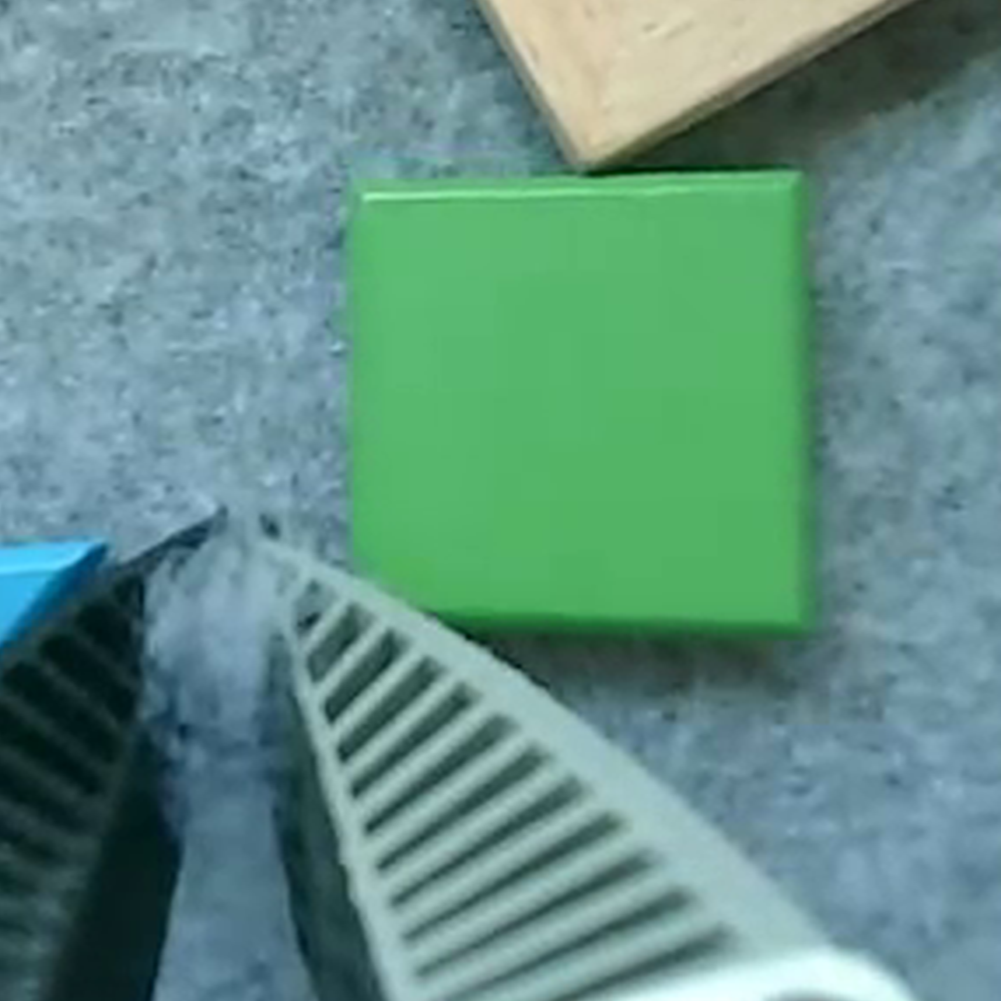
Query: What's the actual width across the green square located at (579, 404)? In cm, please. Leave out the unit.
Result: 3.4
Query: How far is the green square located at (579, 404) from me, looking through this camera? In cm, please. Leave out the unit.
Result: 12.0
